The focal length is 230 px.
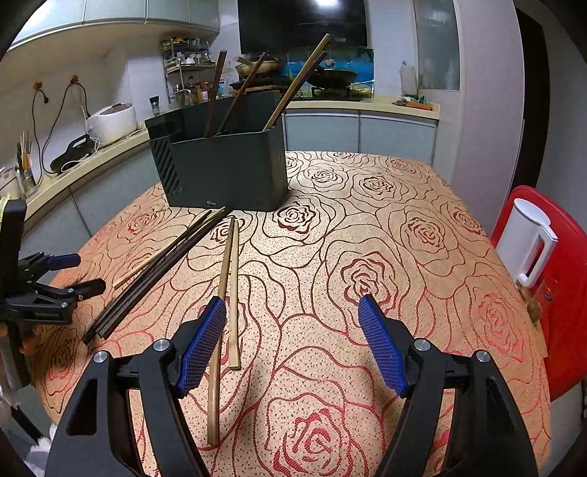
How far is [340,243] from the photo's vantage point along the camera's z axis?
25.5cm

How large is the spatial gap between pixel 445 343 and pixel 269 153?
0.920 feet

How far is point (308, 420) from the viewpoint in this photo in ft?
0.369

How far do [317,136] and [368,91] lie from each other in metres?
0.675

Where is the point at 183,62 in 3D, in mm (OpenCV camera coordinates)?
(-705, -1142, 1029)

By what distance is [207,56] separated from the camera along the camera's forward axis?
1.212m

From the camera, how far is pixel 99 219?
59.2cm

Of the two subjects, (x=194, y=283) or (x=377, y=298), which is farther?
(x=194, y=283)

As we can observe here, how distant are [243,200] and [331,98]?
100.5cm

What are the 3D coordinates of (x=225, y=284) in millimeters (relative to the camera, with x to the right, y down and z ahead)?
(-66, 44, 213)

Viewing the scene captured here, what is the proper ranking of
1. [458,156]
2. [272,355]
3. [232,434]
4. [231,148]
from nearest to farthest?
[232,434]
[272,355]
[231,148]
[458,156]

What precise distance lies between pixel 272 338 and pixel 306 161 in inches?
16.49

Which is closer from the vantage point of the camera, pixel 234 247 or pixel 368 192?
pixel 234 247

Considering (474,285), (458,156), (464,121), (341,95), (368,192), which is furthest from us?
(341,95)

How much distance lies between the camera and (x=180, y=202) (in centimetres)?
35.8

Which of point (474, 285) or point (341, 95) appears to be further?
point (341, 95)

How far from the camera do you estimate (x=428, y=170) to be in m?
0.444

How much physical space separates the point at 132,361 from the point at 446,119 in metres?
1.135

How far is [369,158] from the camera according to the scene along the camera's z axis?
0.497 meters

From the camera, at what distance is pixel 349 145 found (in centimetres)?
104.5

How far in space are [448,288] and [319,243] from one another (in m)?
0.151

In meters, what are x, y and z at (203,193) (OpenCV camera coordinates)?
(-0.138, -0.070, 0.331)

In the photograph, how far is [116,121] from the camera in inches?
30.70
